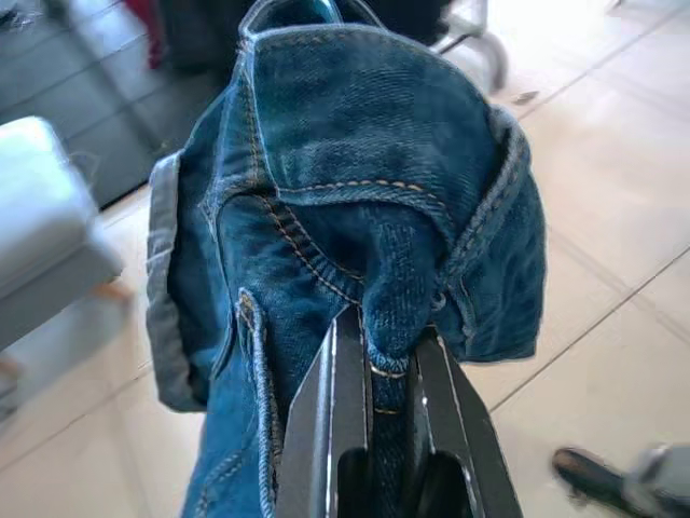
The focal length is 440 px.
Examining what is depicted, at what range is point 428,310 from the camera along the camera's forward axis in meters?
0.087

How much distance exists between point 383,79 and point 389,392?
0.230ft

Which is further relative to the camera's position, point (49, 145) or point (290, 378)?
point (49, 145)

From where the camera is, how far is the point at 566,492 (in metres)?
0.782

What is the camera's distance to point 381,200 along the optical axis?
9.5 centimetres

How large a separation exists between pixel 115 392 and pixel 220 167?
3.443ft

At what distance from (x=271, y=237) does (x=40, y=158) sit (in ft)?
3.734

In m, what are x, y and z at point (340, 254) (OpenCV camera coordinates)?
(-0.002, -0.001, 0.110)

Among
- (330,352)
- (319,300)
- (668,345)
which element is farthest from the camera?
(668,345)

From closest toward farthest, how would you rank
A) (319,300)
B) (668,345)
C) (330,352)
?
(330,352) → (319,300) → (668,345)

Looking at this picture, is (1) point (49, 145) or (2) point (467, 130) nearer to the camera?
(2) point (467, 130)

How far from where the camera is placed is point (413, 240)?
0.091 m

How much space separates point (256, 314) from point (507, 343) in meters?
0.101

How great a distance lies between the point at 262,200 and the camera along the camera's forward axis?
0.132 metres

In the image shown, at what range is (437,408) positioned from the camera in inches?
2.84

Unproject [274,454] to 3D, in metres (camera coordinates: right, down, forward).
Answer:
(-0.016, 0.044, 0.098)

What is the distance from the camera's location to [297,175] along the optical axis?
0.110 metres

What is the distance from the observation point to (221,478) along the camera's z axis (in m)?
0.116

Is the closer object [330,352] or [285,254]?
[330,352]

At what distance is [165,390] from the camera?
206mm

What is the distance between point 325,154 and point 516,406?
2.917ft

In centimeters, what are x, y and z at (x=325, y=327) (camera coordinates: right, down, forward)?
(-0.6, 1.7, 11.0)

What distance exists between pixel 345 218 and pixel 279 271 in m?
0.030
